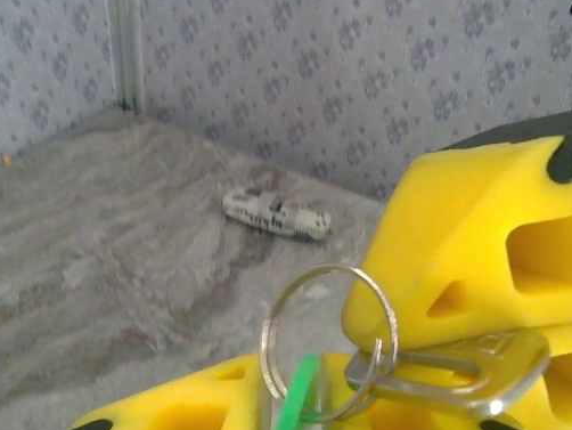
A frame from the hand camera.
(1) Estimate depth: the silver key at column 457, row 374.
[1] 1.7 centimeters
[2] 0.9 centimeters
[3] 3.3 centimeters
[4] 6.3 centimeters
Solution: 4
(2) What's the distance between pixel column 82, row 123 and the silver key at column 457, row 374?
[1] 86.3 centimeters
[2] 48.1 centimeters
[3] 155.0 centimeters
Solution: 1
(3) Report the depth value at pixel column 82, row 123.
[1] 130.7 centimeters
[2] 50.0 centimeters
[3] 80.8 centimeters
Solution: 3
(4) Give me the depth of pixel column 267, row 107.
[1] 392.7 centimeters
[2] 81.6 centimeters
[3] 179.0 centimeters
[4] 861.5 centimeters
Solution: 2
